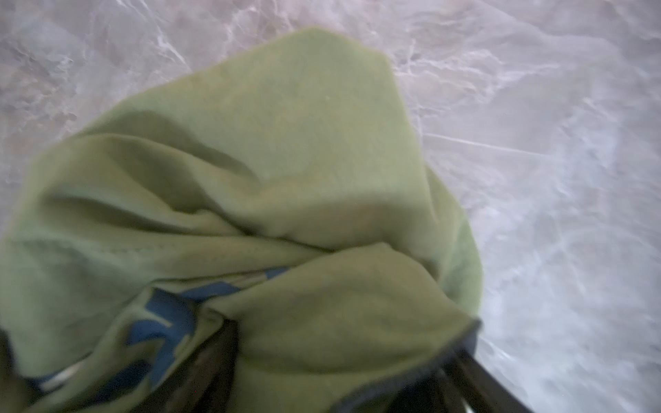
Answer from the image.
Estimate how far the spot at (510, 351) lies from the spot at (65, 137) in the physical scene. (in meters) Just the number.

0.286

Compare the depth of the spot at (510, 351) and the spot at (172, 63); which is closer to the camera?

spot at (510, 351)

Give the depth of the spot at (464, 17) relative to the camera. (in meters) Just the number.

0.133

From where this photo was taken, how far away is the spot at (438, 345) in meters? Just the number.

0.068

